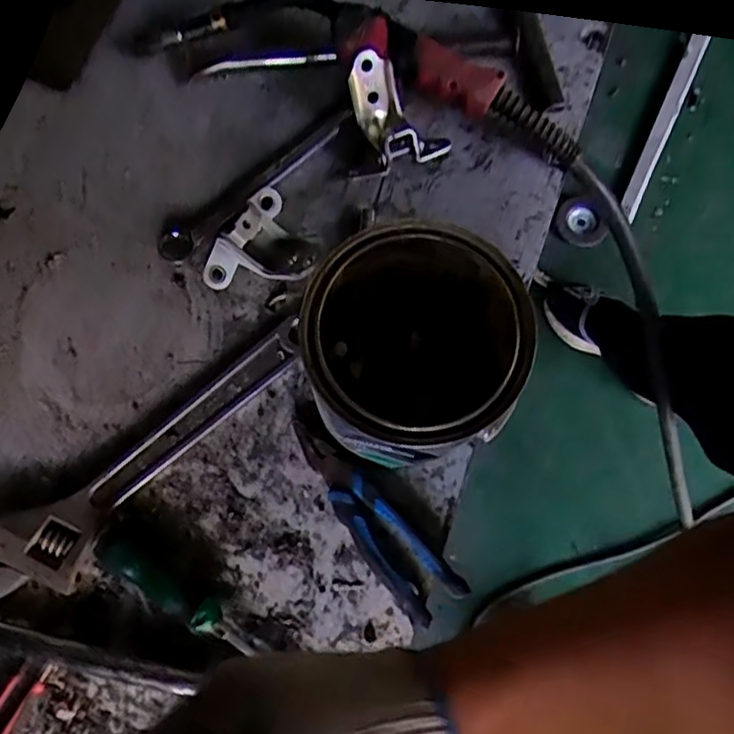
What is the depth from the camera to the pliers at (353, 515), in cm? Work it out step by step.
Edges: (292, 420), (458, 595)
Real size across the line of sight ~ 20.1 cm
Apparent size = sqrt((458 - 292)**2 + (595 - 420)**2) = 241 px
Focal length ~ 660 px
Distance from the camera = focal length * real size / apparent size = 660 * 20.1 / 241 = 55.0 cm
